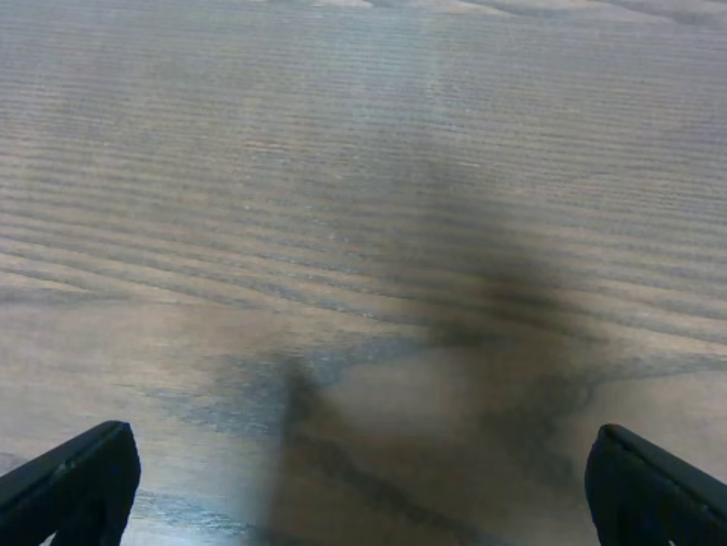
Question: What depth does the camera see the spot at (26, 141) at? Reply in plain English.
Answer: Somewhere near 0.230 metres.

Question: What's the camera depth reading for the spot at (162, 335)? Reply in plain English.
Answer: 0.188 metres.

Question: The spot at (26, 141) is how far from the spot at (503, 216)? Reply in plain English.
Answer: Approximately 0.224 metres.

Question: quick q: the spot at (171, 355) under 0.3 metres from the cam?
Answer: yes

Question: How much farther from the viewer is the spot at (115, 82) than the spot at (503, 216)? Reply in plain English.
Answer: By about 0.037 metres.

